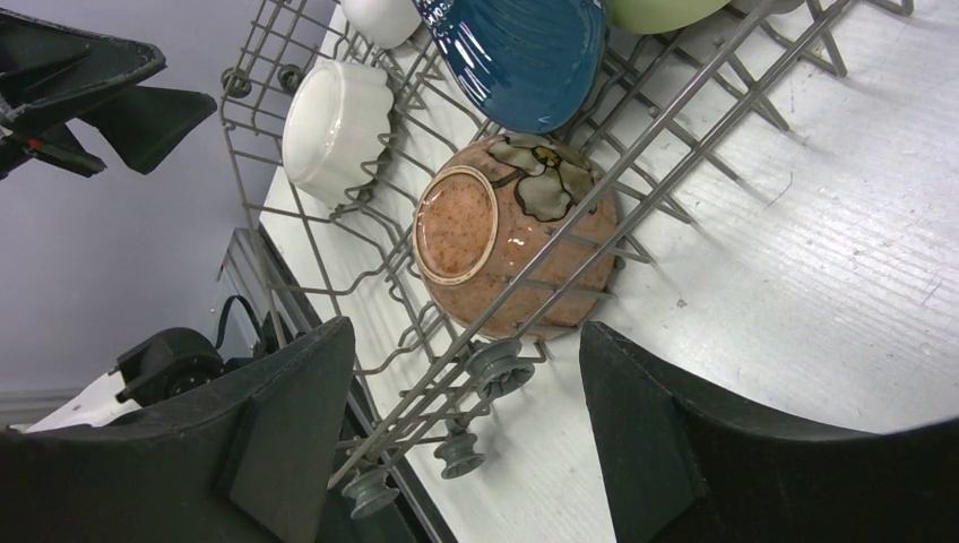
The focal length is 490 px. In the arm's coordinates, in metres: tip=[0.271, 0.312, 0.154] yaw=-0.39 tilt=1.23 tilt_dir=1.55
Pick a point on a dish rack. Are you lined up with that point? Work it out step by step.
Dish rack: at (664, 67)
Going straight down, the gripper lands at: (670, 347)
Offset right in the image ≈ 0.010 m
Offset up in the image ≈ 0.153 m
Image right, in the arm's axes = (cos(yaw), sin(yaw)) = (cos(-0.39), sin(-0.39)) = (0.925, -0.380)
Image up, in the arm's axes = (-sin(yaw), cos(yaw)) = (0.380, 0.925)
Move = offset right * image right + offset up * image up = 0.010 * (0.925, -0.380) + 0.153 * (0.380, 0.925) = (0.067, 0.138) m
Goal = tip + move = (0.271, 0.312) + (0.067, 0.138) = (0.338, 0.450) m
Distance to move = sqrt(0.067^2 + 0.138^2) = 0.153 m
Lined up (within 0.02 m)? 0.153 >= 0.02, so no
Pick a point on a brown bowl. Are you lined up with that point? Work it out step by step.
Brown bowl: at (504, 192)
Going straight down, the gripper lands at: (670, 347)
Offset right in the image ≈ -0.049 m
Offset up in the image ≈ 0.077 m
Image right, in the arm's axes = (cos(yaw), sin(yaw)) = (cos(-0.39), sin(-0.39)) = (0.925, -0.380)
Image up, in the arm's axes = (-sin(yaw), cos(yaw)) = (0.380, 0.925)
Move = offset right * image right + offset up * image up = -0.049 * (0.925, -0.380) + 0.077 * (0.380, 0.925) = (-0.016, 0.090) m
Goal = tip + move = (0.271, 0.312) + (-0.016, 0.090) = (0.255, 0.402) m
Distance to move = sqrt((-0.016)^2 + 0.090^2) = 0.091 m
Lined up (within 0.02 m)? 0.091 >= 0.02, so no
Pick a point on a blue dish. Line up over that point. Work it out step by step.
Blue dish: at (520, 45)
Going straight down, the gripper lands at: (670, 347)
Offset right in the image ≈ -0.050 m
Offset up in the image ≈ 0.172 m
Image right, in the arm's axes = (cos(yaw), sin(yaw)) = (cos(-0.39), sin(-0.39)) = (0.925, -0.380)
Image up, in the arm's axes = (-sin(yaw), cos(yaw)) = (0.380, 0.925)
Move = offset right * image right + offset up * image up = -0.050 * (0.925, -0.380) + 0.172 * (0.380, 0.925) = (0.019, 0.178) m
Goal = tip + move = (0.271, 0.312) + (0.019, 0.178) = (0.290, 0.490) m
Distance to move = sqrt(0.019^2 + 0.178^2) = 0.179 m
Lined up already (within 0.02 m)? 0.179 >= 0.02, so no
